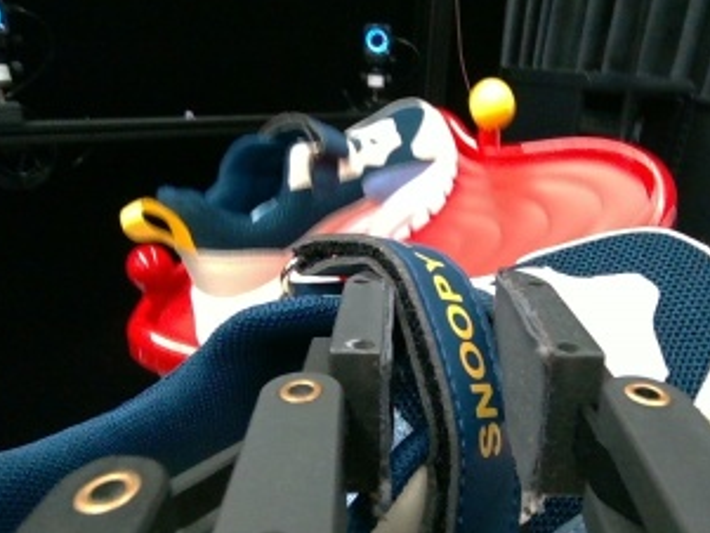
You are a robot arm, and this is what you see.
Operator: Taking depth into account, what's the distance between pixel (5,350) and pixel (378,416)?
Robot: 132.9 cm
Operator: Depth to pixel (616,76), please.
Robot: 136.7 cm
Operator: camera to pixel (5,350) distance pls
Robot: 115.9 cm
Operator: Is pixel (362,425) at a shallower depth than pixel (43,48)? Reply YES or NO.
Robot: YES
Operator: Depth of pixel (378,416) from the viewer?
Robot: 7.7 cm
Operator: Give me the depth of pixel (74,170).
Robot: 112.1 cm
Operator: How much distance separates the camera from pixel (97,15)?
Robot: 106.1 cm
